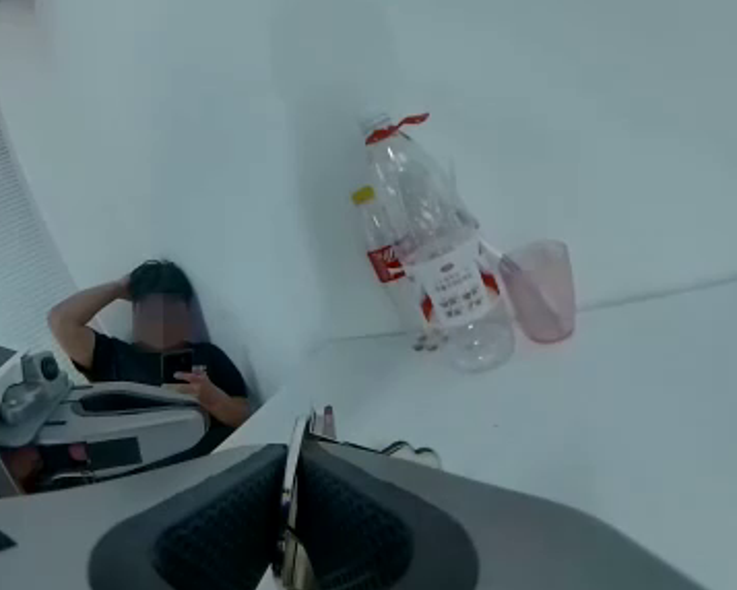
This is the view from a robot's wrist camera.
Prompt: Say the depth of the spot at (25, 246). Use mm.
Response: About 769 millimeters

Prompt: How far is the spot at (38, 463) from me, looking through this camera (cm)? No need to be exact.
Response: About 11 centimeters

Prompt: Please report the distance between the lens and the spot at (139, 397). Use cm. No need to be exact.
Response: About 18 centimeters

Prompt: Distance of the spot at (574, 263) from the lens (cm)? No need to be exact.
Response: About 39 centimeters

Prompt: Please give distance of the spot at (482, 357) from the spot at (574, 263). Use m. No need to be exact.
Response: About 0.17 meters

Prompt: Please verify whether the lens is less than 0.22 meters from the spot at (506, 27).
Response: No

